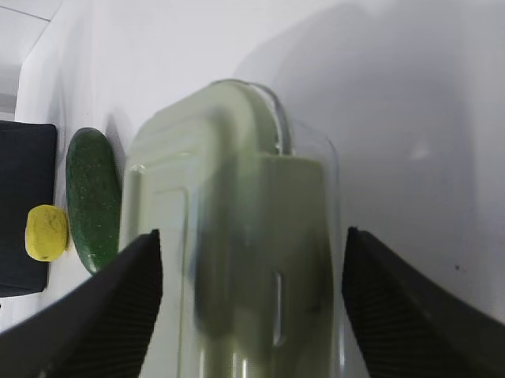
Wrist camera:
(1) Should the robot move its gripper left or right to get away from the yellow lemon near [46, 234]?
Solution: right
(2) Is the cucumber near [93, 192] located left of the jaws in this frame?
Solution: Yes
